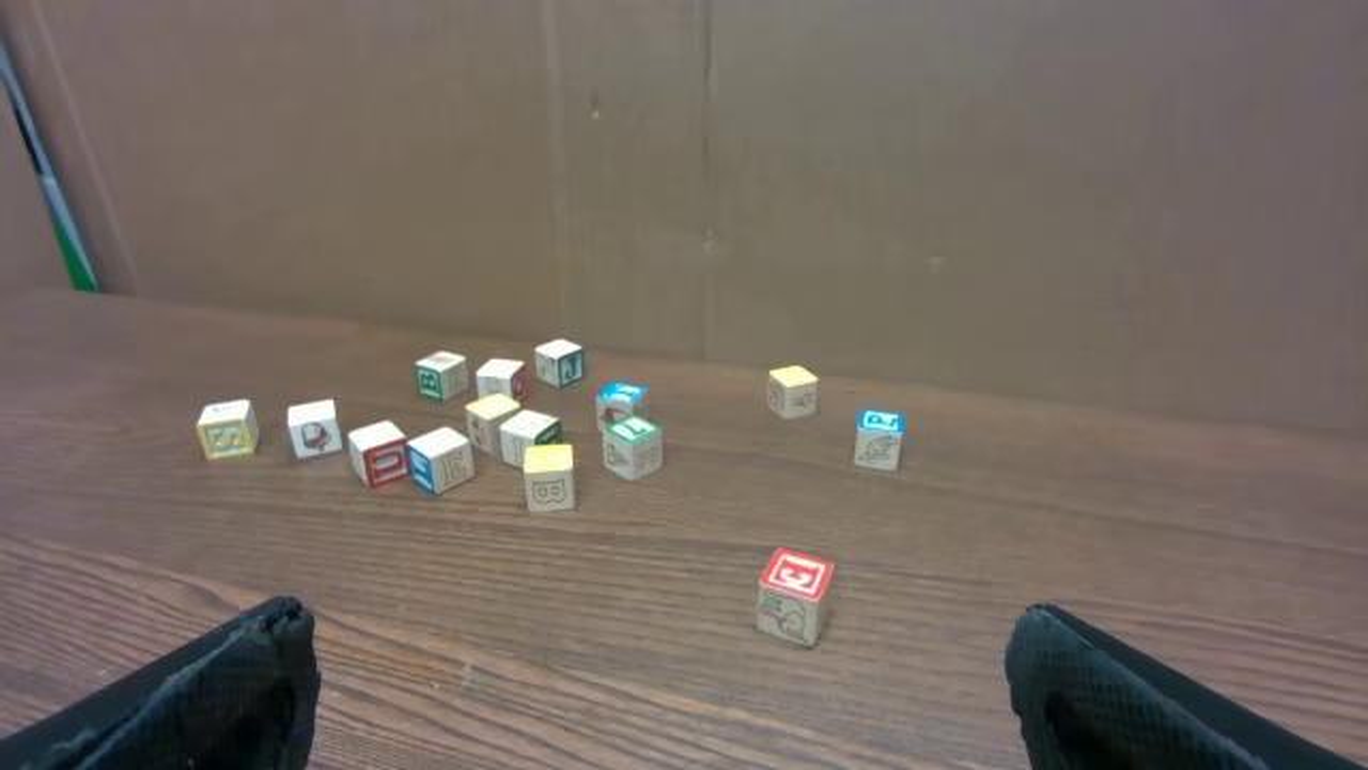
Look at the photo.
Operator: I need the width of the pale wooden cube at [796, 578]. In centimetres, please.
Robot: Approx. 3.1 cm
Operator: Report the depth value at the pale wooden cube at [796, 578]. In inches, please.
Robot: Approx. 13.1 in
